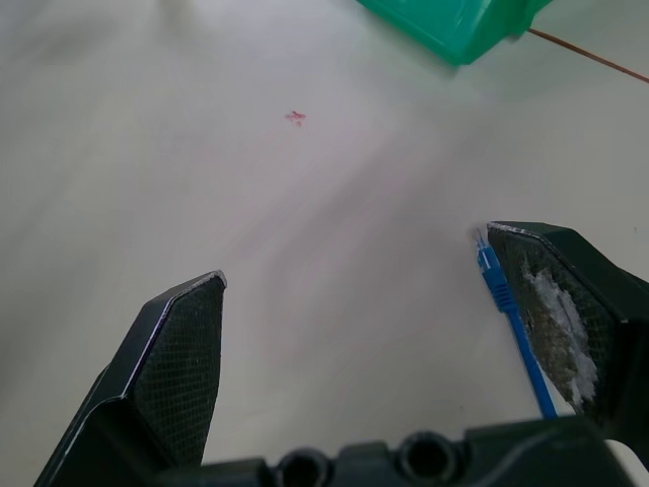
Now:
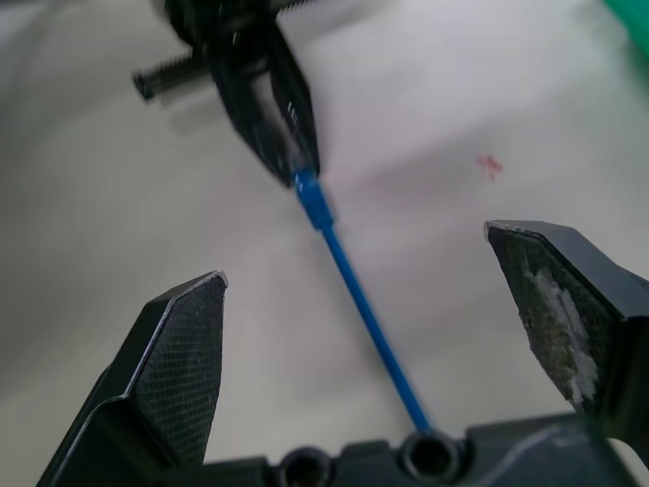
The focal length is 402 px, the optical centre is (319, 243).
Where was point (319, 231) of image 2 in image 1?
moved
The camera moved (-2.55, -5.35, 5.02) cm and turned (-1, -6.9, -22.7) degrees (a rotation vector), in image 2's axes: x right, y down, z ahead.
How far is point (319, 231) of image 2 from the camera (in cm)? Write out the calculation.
Same point in image 1: it moved, so can't triangulate
Depth by eye ≈ 17.7 cm
